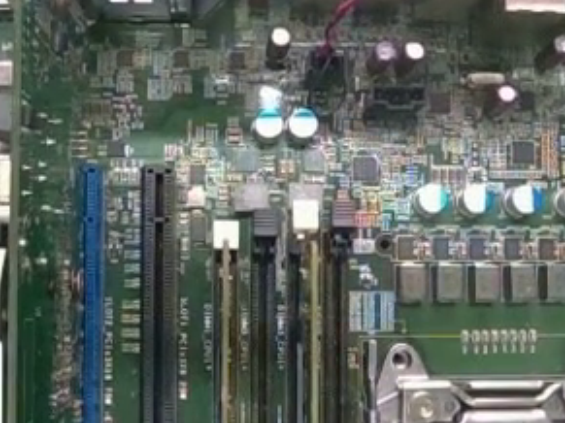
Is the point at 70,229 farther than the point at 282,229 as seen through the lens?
No

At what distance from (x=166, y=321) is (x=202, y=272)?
0.02 meters

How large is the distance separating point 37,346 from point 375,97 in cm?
11.2

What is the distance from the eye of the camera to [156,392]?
20.8 cm

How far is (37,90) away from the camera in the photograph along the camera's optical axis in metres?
0.15

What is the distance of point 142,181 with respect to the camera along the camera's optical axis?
0.21 metres

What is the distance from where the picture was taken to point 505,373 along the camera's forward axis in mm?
217

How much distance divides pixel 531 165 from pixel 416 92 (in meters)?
0.04

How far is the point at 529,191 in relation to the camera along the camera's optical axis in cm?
21.4

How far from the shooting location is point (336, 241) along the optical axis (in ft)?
0.67

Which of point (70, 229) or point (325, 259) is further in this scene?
point (325, 259)

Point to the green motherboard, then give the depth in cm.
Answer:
[507,94], 21.2 cm

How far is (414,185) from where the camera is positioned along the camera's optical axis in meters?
0.22

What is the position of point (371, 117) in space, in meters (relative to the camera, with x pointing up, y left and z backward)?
(0.027, -0.025, -0.220)

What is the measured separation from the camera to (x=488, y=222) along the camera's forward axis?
22.0 cm

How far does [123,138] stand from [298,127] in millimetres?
49

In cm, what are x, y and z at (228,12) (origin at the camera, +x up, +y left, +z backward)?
(5.7, 1.6, -22.2)
